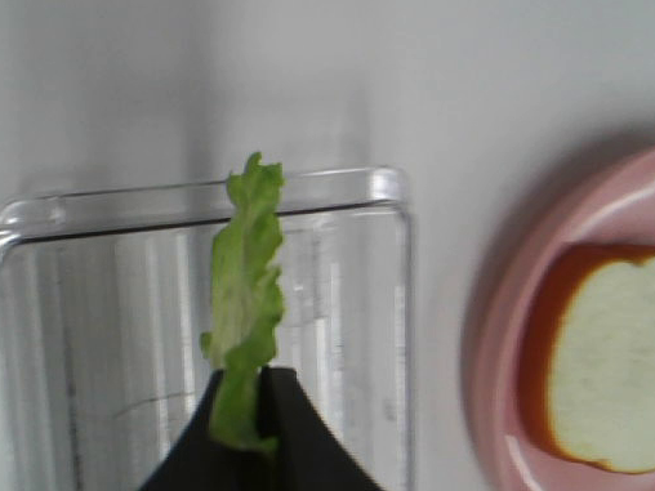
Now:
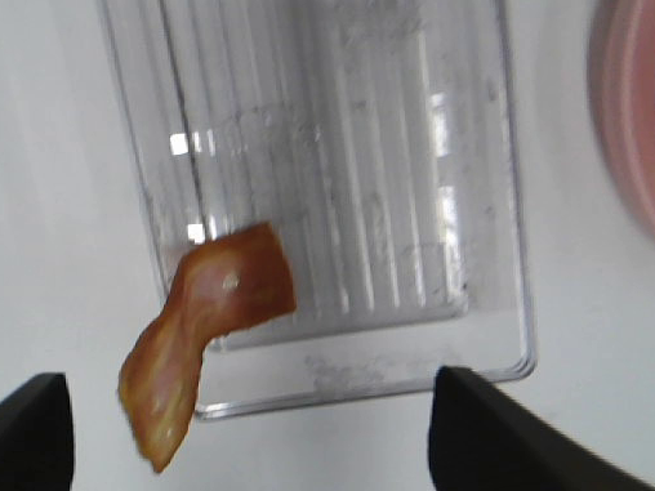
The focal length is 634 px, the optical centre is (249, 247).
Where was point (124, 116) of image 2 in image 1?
[2, 414]
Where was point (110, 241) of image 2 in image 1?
out of view
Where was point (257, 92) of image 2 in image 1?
[154, 385]
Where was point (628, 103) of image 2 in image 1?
[498, 412]
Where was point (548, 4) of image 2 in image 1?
[427, 308]
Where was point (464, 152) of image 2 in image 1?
[354, 441]
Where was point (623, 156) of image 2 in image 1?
[491, 451]
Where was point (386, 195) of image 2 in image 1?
hidden
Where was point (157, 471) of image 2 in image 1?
out of view
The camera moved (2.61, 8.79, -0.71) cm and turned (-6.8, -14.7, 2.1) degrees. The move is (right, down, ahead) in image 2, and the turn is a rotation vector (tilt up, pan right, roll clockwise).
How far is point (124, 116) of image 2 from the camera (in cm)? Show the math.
Same point in image 1: (2, 414)
Lens distortion: small
Corrected for the turn = (2, 414) rotated by (6.8, 14.7, -2.1) degrees = (184, 333)
Parallax in y = 333 − 116 = 217 px
Pixels from centre = 333 − 247 = 86 px
Depth = (focal length × move down − pixels from centre × move ahead) / parallax = (634 × 8.79 − 86 × (-0.71)) / 217 = (5572.86 − (-61.06)) / 217 = 5633.92 / 217 = 26.0 cm
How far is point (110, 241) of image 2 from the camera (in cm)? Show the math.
Same point in image 1: out of view, so can't triangulate
Estimated depth ≈ 27.4 cm
